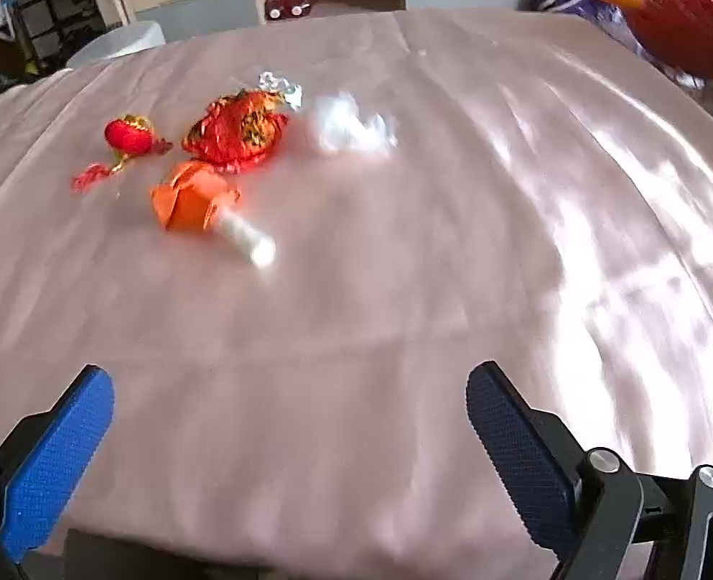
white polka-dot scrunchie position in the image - Not in this picture
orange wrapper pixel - (192, 203)
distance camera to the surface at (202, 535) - 0.131 m
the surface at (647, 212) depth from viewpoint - 0.212 m
